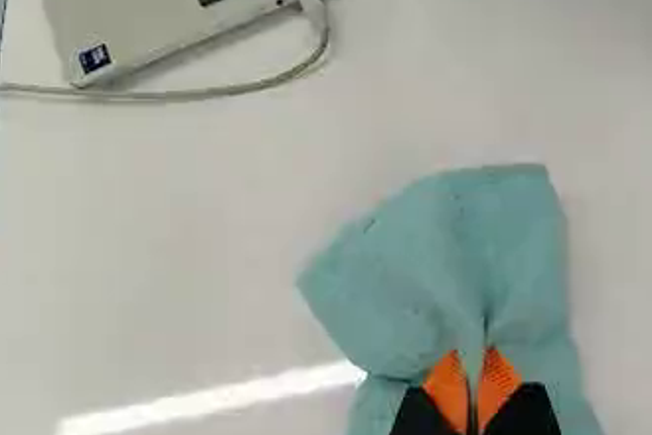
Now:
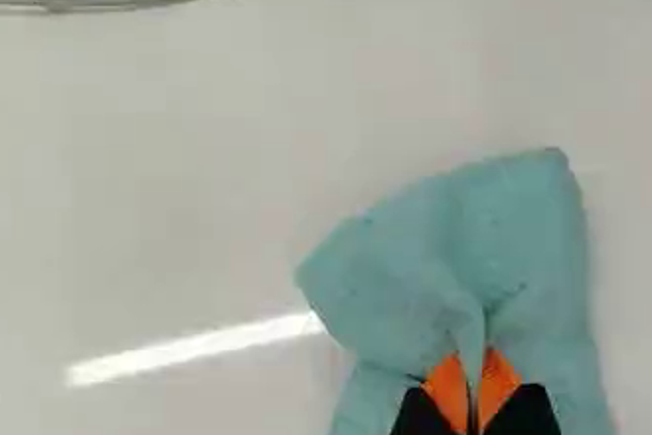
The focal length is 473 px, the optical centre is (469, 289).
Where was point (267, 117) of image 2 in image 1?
[298, 210]
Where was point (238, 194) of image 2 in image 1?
[263, 287]
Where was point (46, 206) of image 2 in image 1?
[68, 294]
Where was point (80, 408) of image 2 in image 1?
out of view
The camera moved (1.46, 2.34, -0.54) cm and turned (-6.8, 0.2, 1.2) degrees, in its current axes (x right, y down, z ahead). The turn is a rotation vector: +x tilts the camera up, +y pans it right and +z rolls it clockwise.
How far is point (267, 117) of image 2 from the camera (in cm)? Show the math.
Match in image 1: (298, 210)
Lens distortion: small
With the camera's turn undone = (298, 210) rotated by (6.8, -0.2, -1.2) degrees = (289, 154)
Shift in y = 154 − 117 = 37 px
Pixels from centre = 154 − 289 = -135 px
Depth = (focal length × move down − pixels from centre × move ahead) / shift = (473 × 2.34 − (-135) × (-0.54)) / 37 = (1106.82 − 72.9) / 37 = 1033.92 / 37 = 27.9 cm
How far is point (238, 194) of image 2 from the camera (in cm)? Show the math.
Match in image 1: (263, 287)
Lens distortion: small
With the camera's turn undone = (263, 287) rotated by (6.8, -0.2, -1.2) degrees = (259, 235)
Shift in y = 235 − 194 = 41 px
Pixels from centre = 235 − 289 = -54 px
Depth = (focal length × move down − pixels from centre × move ahead) / shift = (473 × 2.34 − (-54) × (-0.54)) / 41 = (1106.82 − 29.16) / 41 = 1077.66 / 41 = 26.3 cm
